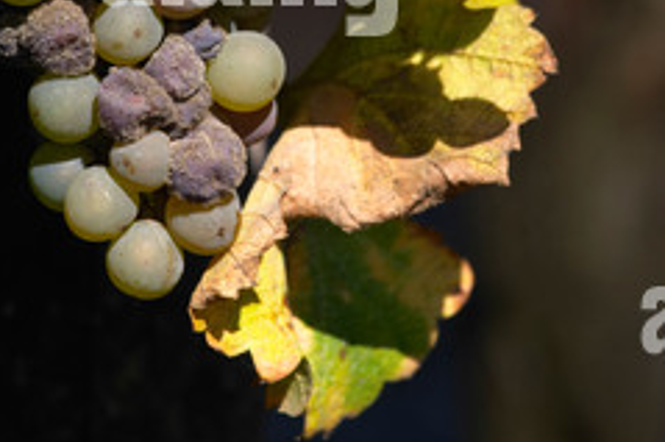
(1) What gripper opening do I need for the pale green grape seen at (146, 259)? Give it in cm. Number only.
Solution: 1.5
